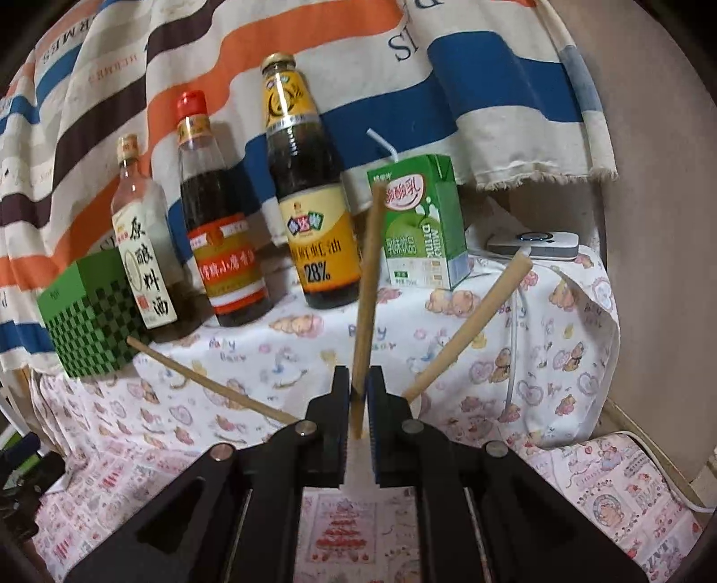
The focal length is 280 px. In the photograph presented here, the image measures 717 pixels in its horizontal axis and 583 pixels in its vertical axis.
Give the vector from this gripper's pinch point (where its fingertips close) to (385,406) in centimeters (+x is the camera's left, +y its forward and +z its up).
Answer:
(-0.9, -3.9, 0.1)

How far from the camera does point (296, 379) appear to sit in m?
0.235

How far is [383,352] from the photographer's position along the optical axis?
0.720 feet

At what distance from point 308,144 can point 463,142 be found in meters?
0.118

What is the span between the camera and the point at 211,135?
0.205 meters

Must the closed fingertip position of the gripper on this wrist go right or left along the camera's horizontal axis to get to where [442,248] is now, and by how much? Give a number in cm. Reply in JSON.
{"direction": "right", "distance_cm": 6.3}

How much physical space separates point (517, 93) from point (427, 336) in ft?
0.651

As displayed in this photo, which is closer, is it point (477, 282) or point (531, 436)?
point (477, 282)

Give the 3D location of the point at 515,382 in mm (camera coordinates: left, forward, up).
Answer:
(-159, 234, -80)

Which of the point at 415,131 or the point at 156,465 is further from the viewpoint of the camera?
the point at 156,465

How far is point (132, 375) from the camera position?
0.773 ft

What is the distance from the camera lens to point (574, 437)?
0.776 feet

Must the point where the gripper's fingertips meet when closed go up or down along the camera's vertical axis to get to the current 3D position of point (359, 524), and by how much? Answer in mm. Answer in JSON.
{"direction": "down", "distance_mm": 140}

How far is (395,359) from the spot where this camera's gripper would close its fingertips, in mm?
98

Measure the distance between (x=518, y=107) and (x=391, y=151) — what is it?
0.123 m

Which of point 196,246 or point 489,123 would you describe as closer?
point 489,123

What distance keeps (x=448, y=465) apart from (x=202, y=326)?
289 mm

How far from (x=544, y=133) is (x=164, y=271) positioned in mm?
360

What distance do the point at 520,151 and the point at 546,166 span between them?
0.023 m

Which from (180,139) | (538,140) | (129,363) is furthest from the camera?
(129,363)

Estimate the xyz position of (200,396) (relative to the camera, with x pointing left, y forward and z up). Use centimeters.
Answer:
(16.3, 24.2, -9.8)

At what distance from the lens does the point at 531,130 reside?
0.125 m

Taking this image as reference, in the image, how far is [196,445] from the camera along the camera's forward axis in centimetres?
26.9

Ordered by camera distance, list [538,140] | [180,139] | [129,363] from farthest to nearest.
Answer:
[129,363], [180,139], [538,140]

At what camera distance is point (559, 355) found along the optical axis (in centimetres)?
22.8

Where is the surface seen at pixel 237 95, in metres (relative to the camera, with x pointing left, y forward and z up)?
(0.117, 0.193, 0.203)

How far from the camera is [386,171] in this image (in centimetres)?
20.2
